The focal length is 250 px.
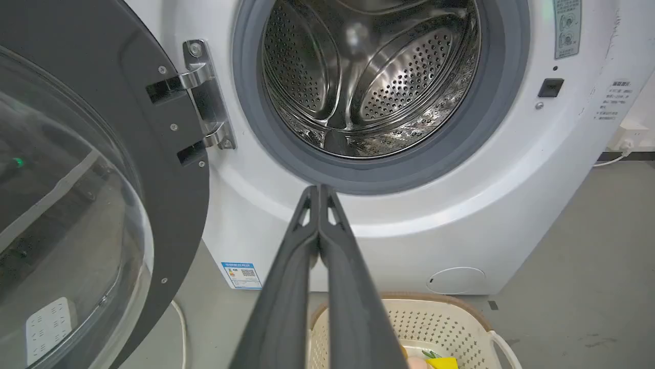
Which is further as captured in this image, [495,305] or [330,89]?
[495,305]

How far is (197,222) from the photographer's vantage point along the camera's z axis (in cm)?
33.0

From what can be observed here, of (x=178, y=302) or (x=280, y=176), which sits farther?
(x=178, y=302)

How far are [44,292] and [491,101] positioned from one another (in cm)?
52.4

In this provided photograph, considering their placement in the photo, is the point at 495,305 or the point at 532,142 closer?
the point at 532,142

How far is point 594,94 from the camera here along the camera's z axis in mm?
261

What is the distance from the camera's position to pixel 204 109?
1.062ft

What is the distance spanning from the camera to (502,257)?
44.9cm

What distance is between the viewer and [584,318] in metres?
0.509

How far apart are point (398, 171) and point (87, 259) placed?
0.402 m

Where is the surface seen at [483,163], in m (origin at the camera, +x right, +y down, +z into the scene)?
(0.229, -0.022, 0.353)

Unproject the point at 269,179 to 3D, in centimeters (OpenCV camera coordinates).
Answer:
(-8.6, 0.2, 39.8)

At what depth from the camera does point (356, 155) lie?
1.494 feet

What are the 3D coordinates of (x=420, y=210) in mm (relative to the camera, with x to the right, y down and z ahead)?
(161, 54, 415)

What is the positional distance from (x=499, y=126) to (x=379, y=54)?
0.625 ft

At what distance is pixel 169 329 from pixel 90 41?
23.88 inches

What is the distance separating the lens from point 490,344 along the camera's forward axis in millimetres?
372

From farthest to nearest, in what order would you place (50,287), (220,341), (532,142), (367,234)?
(220,341) > (367,234) > (532,142) > (50,287)

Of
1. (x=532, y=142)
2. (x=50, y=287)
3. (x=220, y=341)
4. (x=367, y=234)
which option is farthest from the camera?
(x=220, y=341)

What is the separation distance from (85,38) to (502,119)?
0.435 metres

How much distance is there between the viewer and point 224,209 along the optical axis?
0.419 meters

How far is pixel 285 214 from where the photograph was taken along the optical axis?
429 mm

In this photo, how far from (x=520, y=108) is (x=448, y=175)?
0.122m
